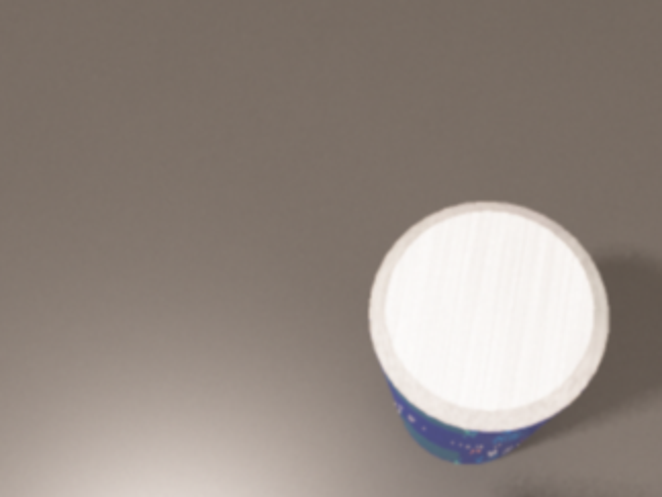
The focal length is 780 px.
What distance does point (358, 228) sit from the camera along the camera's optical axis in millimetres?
324

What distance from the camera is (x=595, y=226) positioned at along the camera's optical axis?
311mm

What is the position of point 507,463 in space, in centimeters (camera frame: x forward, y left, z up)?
(28.5, -6.6, -8.0)

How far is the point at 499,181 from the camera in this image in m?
0.322

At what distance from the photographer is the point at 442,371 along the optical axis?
0.547ft

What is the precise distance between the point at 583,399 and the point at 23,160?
261 mm

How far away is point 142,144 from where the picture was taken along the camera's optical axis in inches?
13.77

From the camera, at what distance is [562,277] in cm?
17.0

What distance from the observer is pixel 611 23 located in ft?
1.112

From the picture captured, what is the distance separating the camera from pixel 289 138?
0.341m

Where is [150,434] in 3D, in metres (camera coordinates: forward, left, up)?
(0.307, 0.072, -0.074)
